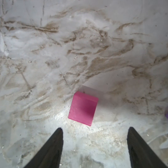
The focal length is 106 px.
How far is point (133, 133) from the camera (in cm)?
8.3
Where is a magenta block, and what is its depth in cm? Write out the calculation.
Location: (83, 108)
Edge pixels: (71, 104), (94, 111)
Size in the image = √((94 − 71)² + (111 − 104)²) = 24 px
Real size ≈ 2.9 cm
Depth = focal length × real size ÷ size in the image = 106 × 2.9 ÷ 24 = 12.8 cm
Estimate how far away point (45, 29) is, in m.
0.142
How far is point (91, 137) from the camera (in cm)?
14.2
